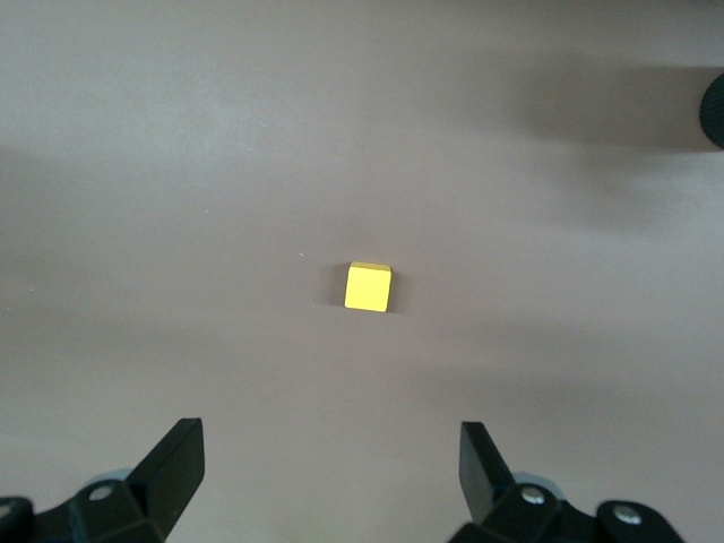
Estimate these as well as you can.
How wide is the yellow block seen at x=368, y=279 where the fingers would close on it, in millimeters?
Approx. 49 mm.

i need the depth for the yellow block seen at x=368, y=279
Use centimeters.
Approx. 51.4 cm.

